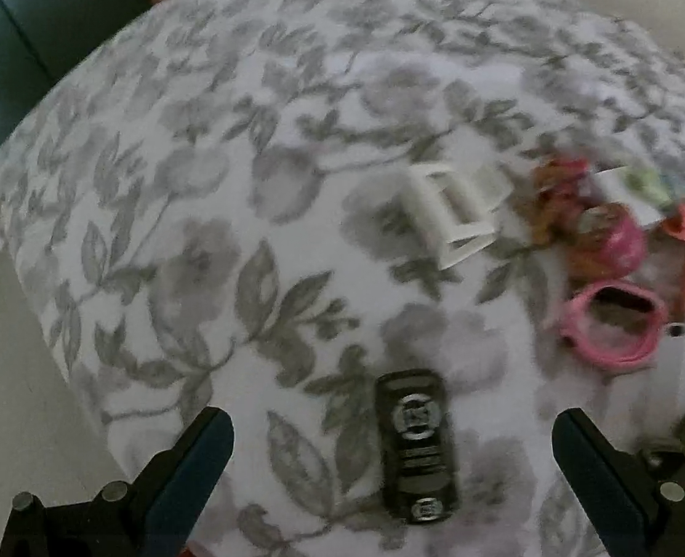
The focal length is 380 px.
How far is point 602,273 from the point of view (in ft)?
0.623

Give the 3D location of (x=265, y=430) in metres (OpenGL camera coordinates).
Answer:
(-0.044, -0.082, -0.194)

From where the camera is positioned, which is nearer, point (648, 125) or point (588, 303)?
point (588, 303)

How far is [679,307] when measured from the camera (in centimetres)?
18.5

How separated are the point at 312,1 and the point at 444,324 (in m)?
0.464

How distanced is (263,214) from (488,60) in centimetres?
26.8

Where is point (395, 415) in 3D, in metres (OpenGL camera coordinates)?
(0.026, -0.069, -0.180)

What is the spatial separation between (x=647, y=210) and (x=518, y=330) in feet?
0.449

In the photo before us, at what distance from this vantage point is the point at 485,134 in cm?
26.4

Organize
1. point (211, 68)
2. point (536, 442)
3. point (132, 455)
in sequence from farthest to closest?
point (211, 68) > point (132, 455) > point (536, 442)

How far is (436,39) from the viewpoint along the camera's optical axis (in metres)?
0.336

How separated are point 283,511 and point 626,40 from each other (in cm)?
64.4

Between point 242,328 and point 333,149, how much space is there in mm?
147

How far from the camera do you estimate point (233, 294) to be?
0.760 feet

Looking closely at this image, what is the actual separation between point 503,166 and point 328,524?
0.258 meters

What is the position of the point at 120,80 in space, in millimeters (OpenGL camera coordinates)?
(-309, 270, -398)

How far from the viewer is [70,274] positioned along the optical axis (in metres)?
0.263

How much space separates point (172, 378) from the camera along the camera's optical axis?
21.3 cm

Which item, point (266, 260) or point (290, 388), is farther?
point (266, 260)

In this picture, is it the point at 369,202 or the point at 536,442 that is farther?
the point at 369,202

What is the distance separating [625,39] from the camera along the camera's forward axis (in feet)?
1.100

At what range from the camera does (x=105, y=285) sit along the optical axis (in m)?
0.251

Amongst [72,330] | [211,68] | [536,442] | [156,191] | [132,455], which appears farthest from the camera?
[211,68]
